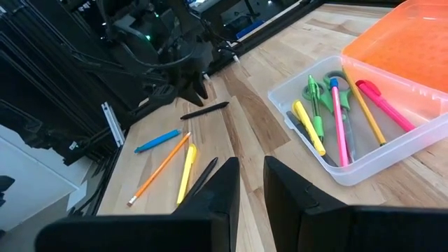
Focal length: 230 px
When handing tools across in bottom-to-top image order, which of the yellow pen near <192, 149> or the pink pen near <366, 85> passes over last?
A: the pink pen
B: the yellow pen
=> A
To bring the yellow pen near <192, 149> within the gripper's grasp, should the gripper travel toward the camera image's right side?
A: no
B: yes
=> A
Shove the yellow pen near <192, 149> toward the pink pen near <366, 85>: does it go left or right in this picture?
A: left
B: right
=> B
Sliding a ruler held flat across the picture from its bottom edge upward, which of the pink pen near <366, 85> or the yellow pen near <192, 149> does the ruler reach first?
A: the yellow pen
B: the pink pen
=> A
